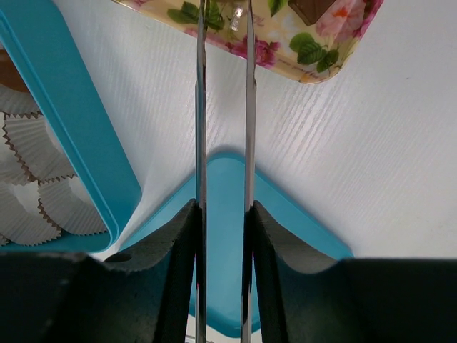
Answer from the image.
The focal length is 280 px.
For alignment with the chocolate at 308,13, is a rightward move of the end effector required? Yes
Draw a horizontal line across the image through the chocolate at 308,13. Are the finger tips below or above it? Below
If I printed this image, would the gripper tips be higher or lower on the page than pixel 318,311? Higher
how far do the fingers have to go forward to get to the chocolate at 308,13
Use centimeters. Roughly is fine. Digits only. 10
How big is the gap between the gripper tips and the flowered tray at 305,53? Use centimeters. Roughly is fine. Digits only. 12
